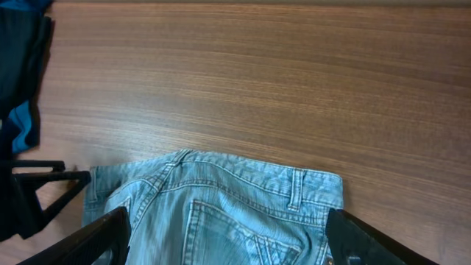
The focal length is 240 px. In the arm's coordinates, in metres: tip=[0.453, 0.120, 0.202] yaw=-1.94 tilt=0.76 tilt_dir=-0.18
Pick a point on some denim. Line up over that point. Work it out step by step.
Denim: pixel (268, 206)
Where the gripper would land: (263, 213)
Error right in the picture ≈ 0.007 m
Error up in the picture ≈ 0.008 m
Picture right, in the arm's axes = (cos(yaw), sin(yaw)) = (cos(-1.94), sin(-1.94)) = (-0.361, -0.933)
Picture up, in the arm's axes = (-sin(yaw), cos(yaw)) = (0.933, -0.361)
Move = error right · picture right + error up · picture up = 0.007 · (-0.361, -0.933) + 0.008 · (0.933, -0.361) = (0.005, -0.009) m
Target = tip + move = (0.453, 0.120) + (0.005, -0.009) = (0.458, 0.111) m
Distance to move = √(0.005² + (-0.009)²) = 0.010 m
Lined up already (within 0.02 m)? 0.010 < 0.02, so yes
